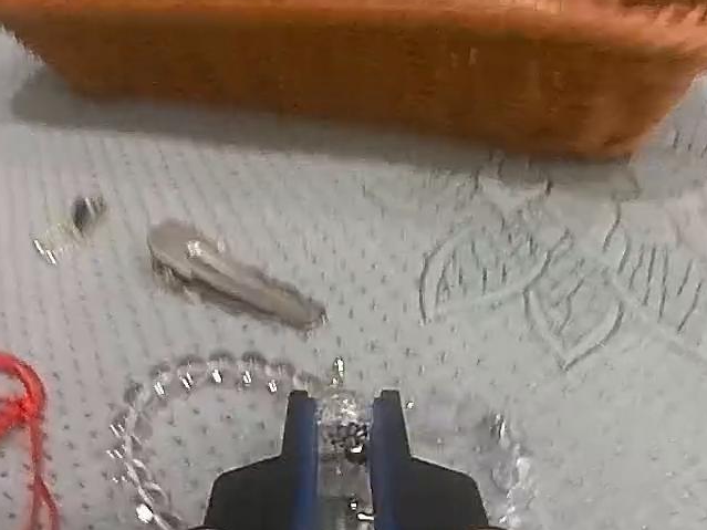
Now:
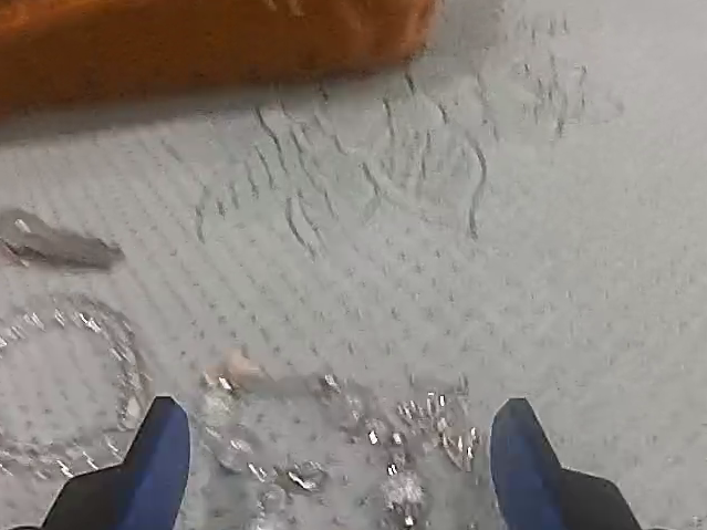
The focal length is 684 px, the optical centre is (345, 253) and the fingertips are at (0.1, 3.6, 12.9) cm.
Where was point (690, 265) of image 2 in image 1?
out of view
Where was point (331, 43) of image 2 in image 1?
[566, 124]
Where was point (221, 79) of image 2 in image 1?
[428, 127]
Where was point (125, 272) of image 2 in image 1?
[328, 338]
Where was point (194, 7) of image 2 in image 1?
[430, 46]
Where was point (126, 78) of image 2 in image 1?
[314, 97]
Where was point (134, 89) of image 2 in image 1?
[318, 111]
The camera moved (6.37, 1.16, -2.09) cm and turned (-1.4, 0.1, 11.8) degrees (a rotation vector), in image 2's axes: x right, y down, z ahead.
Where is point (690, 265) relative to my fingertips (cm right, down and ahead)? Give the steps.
Same point in image 1: out of view, so can't triangulate
Estimated depth ~ 15.1 cm
Right of the camera ~ 8.4 cm
Down from the camera ~ 0.3 cm
Offset = (right, down, depth) - fingertips = (8.4, 0.3, 15.1) - (0.1, 3.6, 12.9) = (8.3, -3.3, 2.2) cm
Between the fingers? no
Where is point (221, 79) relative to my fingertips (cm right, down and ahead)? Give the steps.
Same point in image 1: (428, 127)
Lens distortion: small
Without the rotation = (428, 127) rotated by (1.4, -0.1, -11.8) degrees = (398, 95)
Disparity in x = 398 - 221 = 177 px
Pixels from centre = 398 - 345 = 53 px
Depth = (focal length * move right - pixels from centre * move ahead) / disparity = (684 * 6.37 - 53 * (-2.09)) / 177 = (4357.08 - (-110.77)) / 177 = 4467.85 / 177 = 25.2 cm
Right of the camera ~ -4.7 cm
Down from the camera ~ -6.7 cm
Offset = (right, down, depth) - fingertips = (-4.7, -6.7, 25.2) - (0.1, 3.6, 12.9) = (-4.8, -10.3, 12.3) cm
Between the fingers? no
